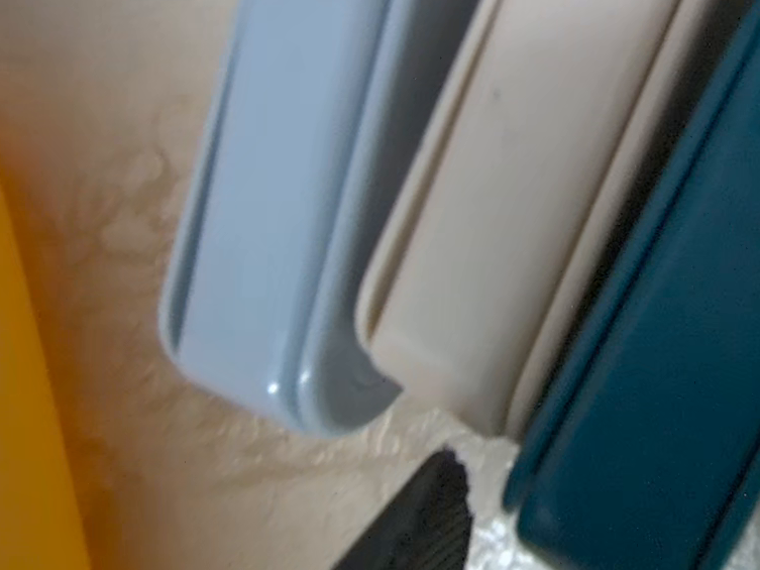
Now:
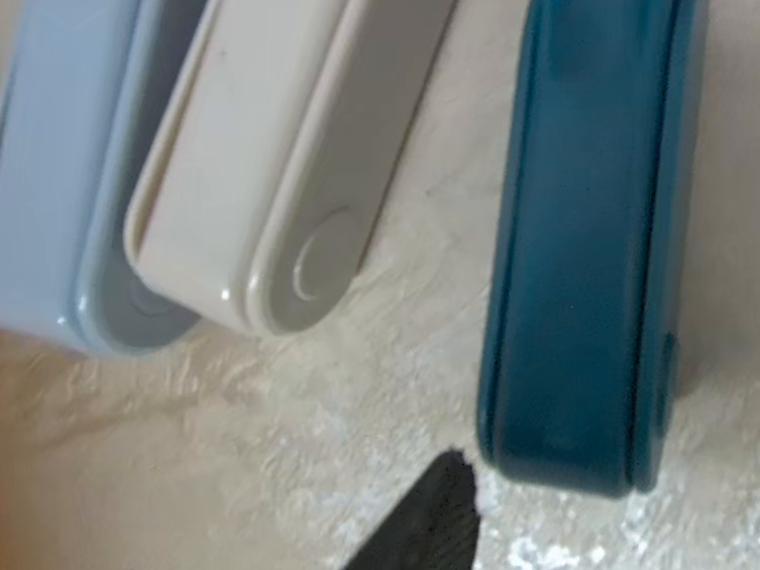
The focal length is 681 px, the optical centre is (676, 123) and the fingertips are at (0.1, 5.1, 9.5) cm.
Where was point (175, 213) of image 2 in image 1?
[422, 291]
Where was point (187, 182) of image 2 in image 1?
[435, 258]
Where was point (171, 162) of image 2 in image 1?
[417, 229]
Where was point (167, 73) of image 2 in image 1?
[416, 102]
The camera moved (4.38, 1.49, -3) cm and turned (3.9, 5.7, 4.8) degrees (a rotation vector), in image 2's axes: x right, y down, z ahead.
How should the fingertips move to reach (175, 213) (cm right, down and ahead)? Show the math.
Match in image 1: (422, 291)
Lens distortion: small
With the camera's turn undone = (422, 291) rotated by (-3.9, -5.7, -4.8) degrees = (353, 375)
Shift in x = 353 - 175 = 178 px
Pixels from centre = 353 - 676 = -323 px
Depth = (focal length × move right - pixels from centre × move ahead) / shift = (681 × 4.38 - (-323) × (-3)) / 178 = (2982.78 - 969) / 178 = 2013.78 / 178 = 11.3 cm
Right of the camera = (x - centre x) × depth / focal length = (175 - 676) × 11.3 / 681 = -8.3 cm
Down from the camera = (y - centre y) × depth / focal length = (213 - 123) × 11.3 / 681 = 1.5 cm
Offset = (right, down, depth) - fingertips = (-8.3, 1.5, 11.3) - (0.1, 5.1, 9.5) = (-8.4, -3.6, 1.8) cm
Would the fingertips close on that exact spot? no
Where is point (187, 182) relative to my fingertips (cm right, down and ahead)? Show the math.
Match in image 1: (435, 258)
Lens distortion: small
With the camera's turn undone = (435, 258) rotated by (-3.9, -5.7, -4.8) degrees = (366, 338)
Shift in x = 366 - 187 = 179 px
Pixels from centre = 366 - 676 = -310 px
Depth = (focal length × move right - pixels from centre × move ahead) / shift = (681 × 4.38 - (-310) × (-3)) / 179 = (2982.78 - 930) / 179 = 2052.78 / 179 = 11.5 cm
Right of the camera = (x - centre x) × depth / focal length = (187 - 676) × 11.5 / 681 = -8.3 cm
Down from the camera = (y - centre y) × depth / focal length = (182 - 123) × 11.5 / 681 = 1.0 cm
Offset = (right, down, depth) - fingertips = (-8.3, 1.0, 11.5) - (0.1, 5.1, 9.5) = (-8.4, -4.1, 2.0) cm
Would the fingertips close on that exact spot? no
